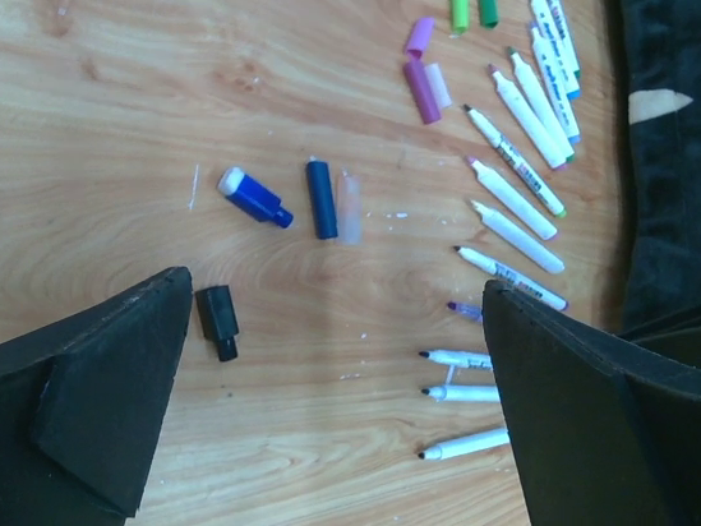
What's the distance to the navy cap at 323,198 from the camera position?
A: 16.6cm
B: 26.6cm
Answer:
B
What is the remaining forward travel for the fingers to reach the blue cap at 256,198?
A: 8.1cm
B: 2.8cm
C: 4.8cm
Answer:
A
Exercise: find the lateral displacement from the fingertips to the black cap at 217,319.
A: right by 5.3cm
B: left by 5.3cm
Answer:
B
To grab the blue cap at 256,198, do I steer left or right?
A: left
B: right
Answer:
A
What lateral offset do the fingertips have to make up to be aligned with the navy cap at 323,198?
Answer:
left by 0.9cm
